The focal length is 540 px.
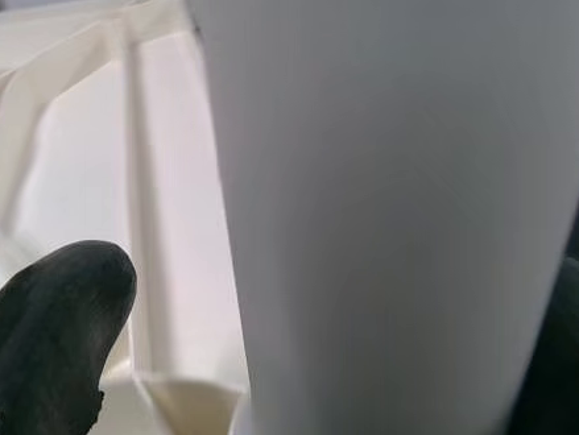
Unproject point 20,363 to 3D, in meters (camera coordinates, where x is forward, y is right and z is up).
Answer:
(0.058, -0.030, -0.016)

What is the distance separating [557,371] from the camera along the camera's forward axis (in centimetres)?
6.4

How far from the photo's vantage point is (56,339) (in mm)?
65

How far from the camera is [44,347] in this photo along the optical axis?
0.205 feet

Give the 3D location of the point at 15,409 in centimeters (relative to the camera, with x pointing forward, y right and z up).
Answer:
(5.5, -3.0, -2.1)

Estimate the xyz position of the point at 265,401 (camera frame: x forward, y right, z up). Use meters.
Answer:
(0.064, -0.003, -0.022)

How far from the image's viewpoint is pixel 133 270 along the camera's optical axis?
0.294 feet

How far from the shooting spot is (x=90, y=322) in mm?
75

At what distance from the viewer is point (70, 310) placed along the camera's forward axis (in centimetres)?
7.0

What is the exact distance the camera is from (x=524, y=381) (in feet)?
0.213

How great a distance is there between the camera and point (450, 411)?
6.0 centimetres

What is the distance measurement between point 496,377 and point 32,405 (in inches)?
2.01

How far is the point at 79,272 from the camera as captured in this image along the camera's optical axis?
0.251 ft
